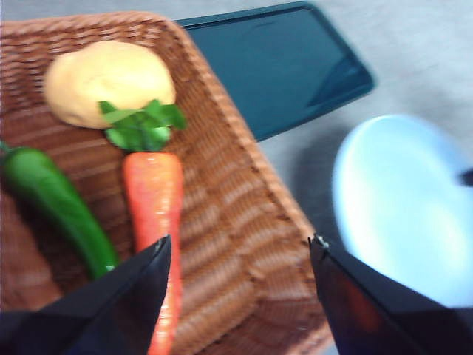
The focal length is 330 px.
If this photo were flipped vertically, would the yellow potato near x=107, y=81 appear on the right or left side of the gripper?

left

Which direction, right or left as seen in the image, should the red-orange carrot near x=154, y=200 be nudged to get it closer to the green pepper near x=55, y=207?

left

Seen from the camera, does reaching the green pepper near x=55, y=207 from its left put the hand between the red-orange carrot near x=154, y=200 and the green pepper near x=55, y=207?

no

